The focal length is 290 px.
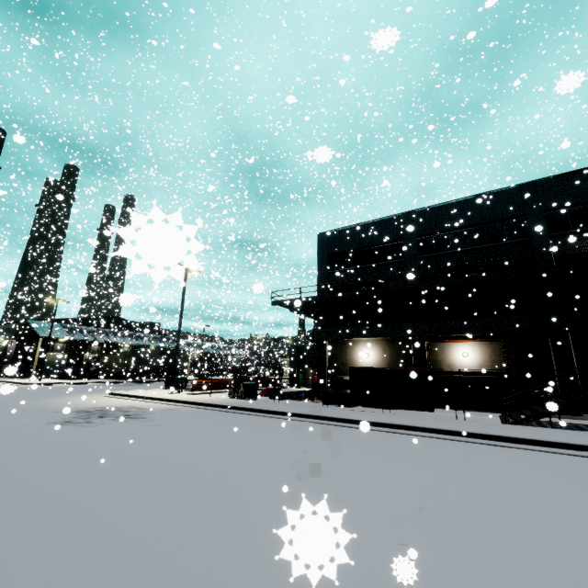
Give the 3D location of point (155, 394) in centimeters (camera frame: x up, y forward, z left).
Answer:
(-720, 2105, 990)

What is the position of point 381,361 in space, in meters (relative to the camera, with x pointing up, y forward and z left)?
(-5.32, 23.17, -6.92)

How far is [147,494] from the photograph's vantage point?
5.18 m

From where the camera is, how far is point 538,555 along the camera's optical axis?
368 cm

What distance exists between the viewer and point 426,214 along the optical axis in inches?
940

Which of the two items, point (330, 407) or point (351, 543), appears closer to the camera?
point (351, 543)

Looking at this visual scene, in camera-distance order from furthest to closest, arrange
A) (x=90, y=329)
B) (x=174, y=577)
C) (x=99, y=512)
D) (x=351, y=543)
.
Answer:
(x=90, y=329), (x=99, y=512), (x=351, y=543), (x=174, y=577)

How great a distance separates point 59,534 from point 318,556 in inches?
203

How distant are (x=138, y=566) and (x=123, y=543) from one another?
0.61m

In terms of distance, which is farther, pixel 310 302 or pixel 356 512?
pixel 310 302

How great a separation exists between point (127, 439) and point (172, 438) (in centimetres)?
132

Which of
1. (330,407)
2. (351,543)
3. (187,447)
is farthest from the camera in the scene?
(330,407)

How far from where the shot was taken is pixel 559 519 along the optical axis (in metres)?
4.63

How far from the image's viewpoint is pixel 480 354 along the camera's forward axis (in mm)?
19875

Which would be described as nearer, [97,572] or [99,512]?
[97,572]

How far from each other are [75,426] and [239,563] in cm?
1060

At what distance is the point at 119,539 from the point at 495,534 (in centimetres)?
513

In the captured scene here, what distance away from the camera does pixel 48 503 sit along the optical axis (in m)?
4.82

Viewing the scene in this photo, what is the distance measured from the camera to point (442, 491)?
559 centimetres

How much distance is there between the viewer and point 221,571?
327 cm

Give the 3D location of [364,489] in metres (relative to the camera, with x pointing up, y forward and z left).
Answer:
(-3.75, 5.65, -1.35)

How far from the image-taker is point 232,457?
24.5 ft

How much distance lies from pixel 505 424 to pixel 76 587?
576 inches
